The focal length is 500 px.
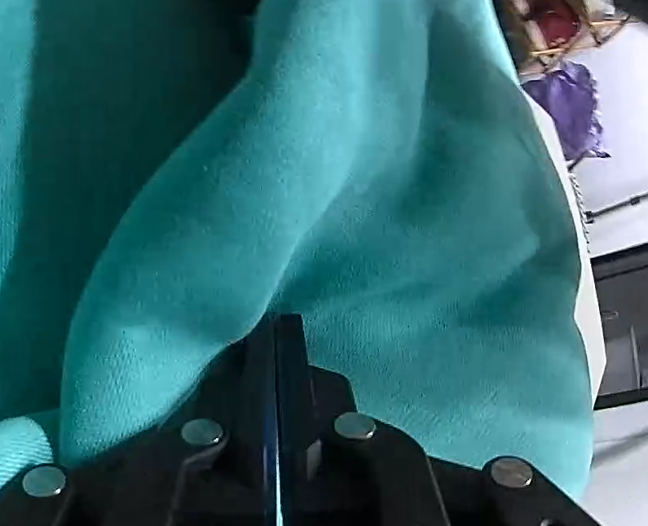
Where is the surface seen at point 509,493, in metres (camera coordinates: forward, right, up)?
(0.073, 0.031, -0.038)

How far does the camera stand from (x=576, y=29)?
44.28 inches

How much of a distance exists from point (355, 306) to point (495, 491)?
2.60 inches

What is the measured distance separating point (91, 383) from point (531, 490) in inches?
3.11

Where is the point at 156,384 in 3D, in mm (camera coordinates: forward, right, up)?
(90, -31, -24)

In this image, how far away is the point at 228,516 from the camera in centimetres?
7.0

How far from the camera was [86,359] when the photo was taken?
85mm

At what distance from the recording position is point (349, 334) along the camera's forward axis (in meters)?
0.130

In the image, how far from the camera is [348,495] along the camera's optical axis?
76mm

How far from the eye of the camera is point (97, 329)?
0.087 meters

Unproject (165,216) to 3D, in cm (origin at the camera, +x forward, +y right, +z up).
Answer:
(9.1, -3.0, 0.8)

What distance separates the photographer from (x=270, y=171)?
0.093 m

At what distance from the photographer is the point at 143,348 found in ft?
0.294

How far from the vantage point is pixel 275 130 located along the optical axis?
0.307ft
